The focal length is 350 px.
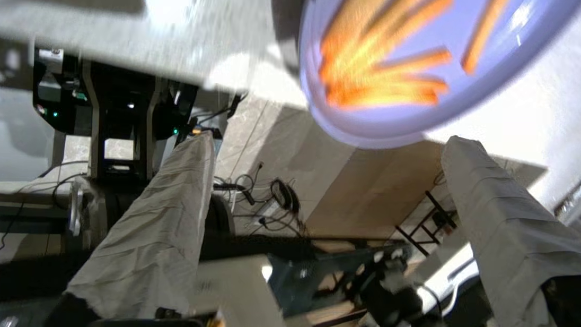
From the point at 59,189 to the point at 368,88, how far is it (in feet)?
4.03

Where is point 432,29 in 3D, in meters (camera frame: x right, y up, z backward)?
(0.093, 0.087, -0.224)

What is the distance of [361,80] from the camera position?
0.23 metres

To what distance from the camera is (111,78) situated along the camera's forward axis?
78.4 cm

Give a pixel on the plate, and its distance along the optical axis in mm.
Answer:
[410, 52], 230 mm

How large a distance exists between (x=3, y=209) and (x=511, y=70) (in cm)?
130.8

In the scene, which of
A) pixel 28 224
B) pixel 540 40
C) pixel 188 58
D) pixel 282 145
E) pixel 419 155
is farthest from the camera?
pixel 419 155

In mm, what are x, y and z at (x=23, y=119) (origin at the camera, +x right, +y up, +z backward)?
(-550, 91, -722)

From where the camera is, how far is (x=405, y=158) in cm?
190.9

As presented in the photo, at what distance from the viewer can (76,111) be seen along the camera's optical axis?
84.5 centimetres

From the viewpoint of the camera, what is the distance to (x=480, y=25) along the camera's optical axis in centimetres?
23.3

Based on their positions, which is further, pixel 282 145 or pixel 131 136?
pixel 282 145

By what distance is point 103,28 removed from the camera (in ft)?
0.50

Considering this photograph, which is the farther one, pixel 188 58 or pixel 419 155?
pixel 419 155

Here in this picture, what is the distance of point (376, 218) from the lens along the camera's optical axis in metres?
2.17

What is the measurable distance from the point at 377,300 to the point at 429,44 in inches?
16.55

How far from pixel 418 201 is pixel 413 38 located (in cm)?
222.9

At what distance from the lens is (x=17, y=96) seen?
69.0 centimetres
